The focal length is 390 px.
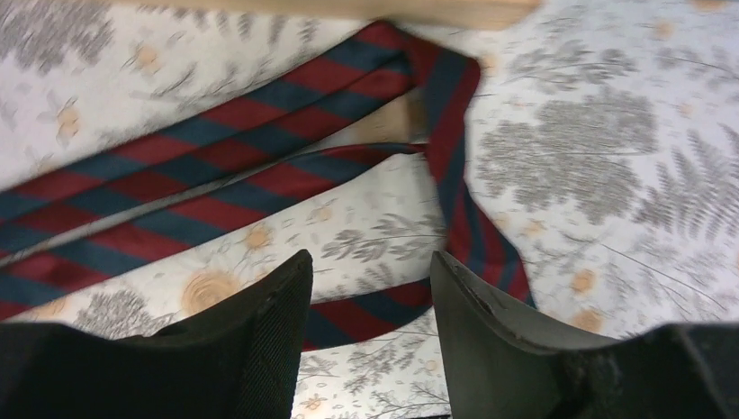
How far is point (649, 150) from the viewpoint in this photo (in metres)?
0.31

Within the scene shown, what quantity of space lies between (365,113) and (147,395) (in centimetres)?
23.8

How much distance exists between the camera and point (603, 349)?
40 mm

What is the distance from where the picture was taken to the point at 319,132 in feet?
0.86

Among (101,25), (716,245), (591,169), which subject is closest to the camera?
(101,25)

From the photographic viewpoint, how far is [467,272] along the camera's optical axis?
0.382ft

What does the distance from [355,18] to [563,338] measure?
0.24 m

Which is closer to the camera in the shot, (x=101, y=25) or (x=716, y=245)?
(x=101, y=25)

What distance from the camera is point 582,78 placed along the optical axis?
0.29 metres

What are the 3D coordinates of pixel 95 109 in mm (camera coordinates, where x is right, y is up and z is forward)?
(-171, 62, 244)

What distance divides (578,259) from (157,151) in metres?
0.32

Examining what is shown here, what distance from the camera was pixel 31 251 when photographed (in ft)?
0.82

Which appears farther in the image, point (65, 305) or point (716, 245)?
point (716, 245)

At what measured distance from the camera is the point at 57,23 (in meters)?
0.23

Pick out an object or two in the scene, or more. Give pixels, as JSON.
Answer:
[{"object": "tie", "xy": [214, 163]}]

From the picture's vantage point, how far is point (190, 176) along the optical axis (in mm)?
253

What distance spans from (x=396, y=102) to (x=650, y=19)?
0.689 ft

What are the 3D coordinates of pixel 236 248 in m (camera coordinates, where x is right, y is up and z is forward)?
(-0.092, -0.027, 0.269)
